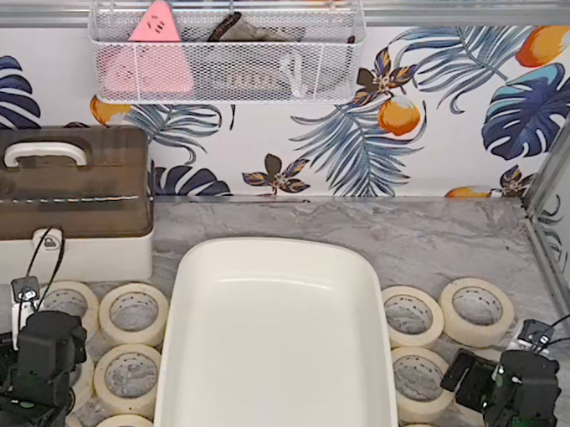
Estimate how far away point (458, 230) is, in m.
1.192
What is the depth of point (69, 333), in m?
0.716
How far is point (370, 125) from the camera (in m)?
1.132
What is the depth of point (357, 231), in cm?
119.0
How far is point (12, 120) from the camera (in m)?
1.132
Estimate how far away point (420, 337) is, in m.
1.006
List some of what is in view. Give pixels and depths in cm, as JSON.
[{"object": "pink triangle ruler", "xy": [153, 64], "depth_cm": 88.6}]
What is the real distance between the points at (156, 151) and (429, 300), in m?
0.556
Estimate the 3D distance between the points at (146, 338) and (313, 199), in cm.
48.0
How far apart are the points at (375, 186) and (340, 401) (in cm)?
49.8
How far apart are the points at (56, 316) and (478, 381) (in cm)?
55.9
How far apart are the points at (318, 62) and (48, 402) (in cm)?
58.6
